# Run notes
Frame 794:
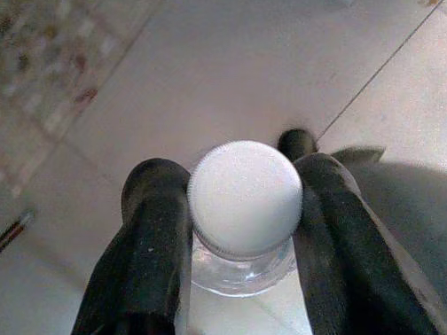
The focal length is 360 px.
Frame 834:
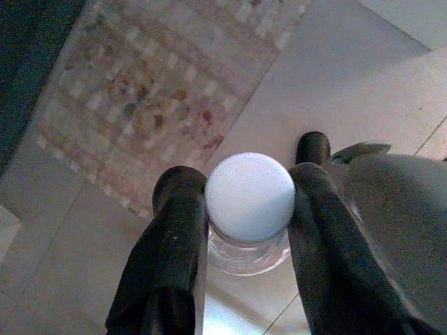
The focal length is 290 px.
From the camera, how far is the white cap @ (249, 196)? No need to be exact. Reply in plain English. That's 0.08 m.
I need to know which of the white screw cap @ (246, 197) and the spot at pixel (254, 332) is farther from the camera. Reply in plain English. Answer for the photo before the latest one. The spot at pixel (254, 332) sits farther back.
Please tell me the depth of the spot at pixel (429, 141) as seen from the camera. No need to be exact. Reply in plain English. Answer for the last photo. That's 0.58 m.
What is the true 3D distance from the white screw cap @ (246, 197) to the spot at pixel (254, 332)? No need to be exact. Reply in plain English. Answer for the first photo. I'd say 0.69 m.
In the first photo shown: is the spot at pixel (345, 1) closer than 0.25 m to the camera No.
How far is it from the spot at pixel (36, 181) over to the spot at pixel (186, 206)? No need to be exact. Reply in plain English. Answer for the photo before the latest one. 0.71 m or so.
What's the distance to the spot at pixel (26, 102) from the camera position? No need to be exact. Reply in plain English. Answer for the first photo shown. I'd say 0.67 m.
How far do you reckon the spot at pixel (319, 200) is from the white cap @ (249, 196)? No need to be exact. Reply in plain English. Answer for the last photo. Approximately 0.02 m.
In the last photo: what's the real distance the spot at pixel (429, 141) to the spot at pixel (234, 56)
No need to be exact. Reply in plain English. Looks like 0.44 m.
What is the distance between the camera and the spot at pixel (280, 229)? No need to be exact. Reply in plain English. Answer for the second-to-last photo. Maybe 0.08 m.
